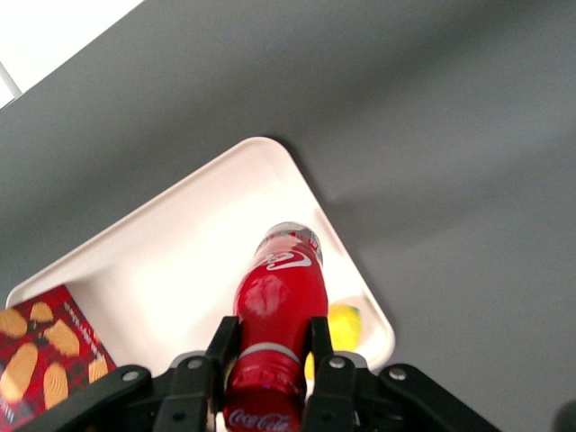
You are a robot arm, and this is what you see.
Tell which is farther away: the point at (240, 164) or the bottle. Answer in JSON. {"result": "point at (240, 164)"}
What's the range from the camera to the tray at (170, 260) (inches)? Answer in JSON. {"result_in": 14.5}
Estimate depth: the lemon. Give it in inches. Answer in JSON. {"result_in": 12.7}
